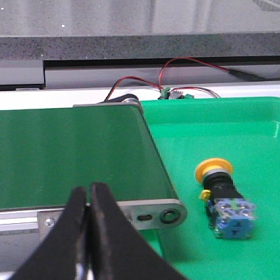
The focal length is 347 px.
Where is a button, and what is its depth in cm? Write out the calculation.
Position in the image: (223, 198)
Endpoints: (213, 158), (238, 238)
Size in the image = √((238 - 213)² + (238 - 158)²) = 84 px
True size ≈ 8.2 cm
Depth = focal length · true size / size in the image = 347 · 8.2 / 84 = 33.9 cm
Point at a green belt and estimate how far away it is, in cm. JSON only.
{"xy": [3, 160], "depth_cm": 31.0}
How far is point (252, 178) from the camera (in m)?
0.377
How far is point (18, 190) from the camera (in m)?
0.279
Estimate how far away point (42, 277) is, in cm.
6.6
